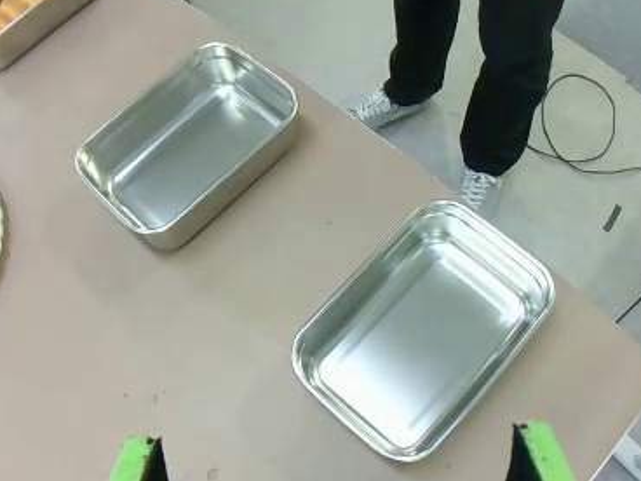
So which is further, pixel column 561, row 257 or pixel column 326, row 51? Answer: pixel column 326, row 51
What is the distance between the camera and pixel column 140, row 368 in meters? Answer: 0.498
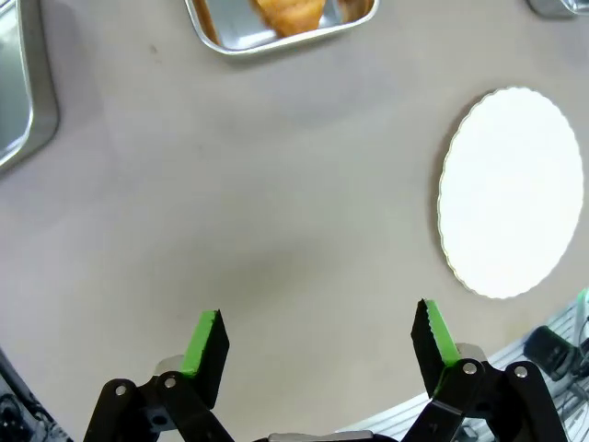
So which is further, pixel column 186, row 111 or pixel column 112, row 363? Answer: pixel column 112, row 363
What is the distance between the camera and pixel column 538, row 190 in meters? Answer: 0.293
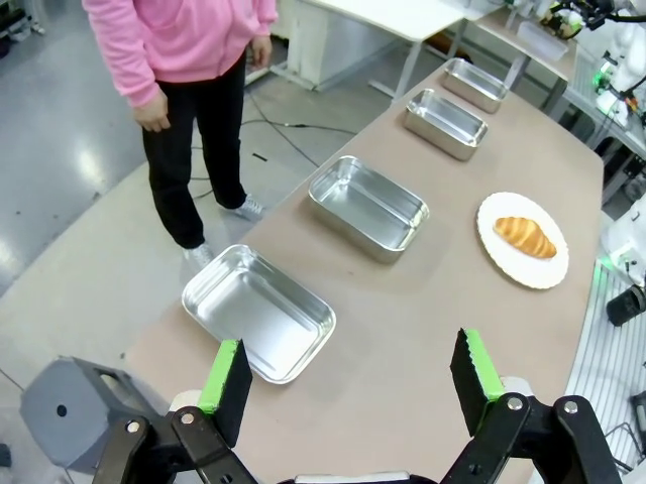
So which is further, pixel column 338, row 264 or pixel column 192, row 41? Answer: pixel column 192, row 41
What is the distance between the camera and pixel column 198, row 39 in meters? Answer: 0.687
